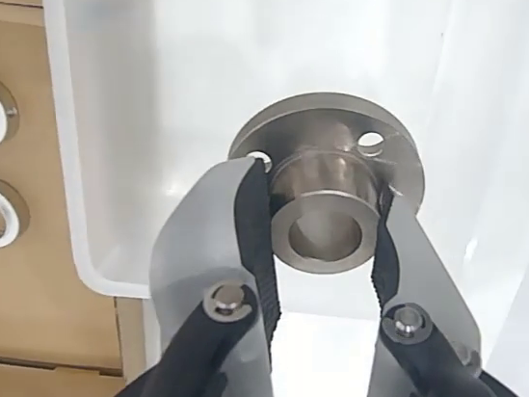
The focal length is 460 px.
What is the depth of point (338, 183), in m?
0.118
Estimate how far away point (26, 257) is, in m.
0.341
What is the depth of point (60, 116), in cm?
20.0
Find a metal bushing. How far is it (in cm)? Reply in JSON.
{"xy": [330, 150], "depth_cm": 12.4}
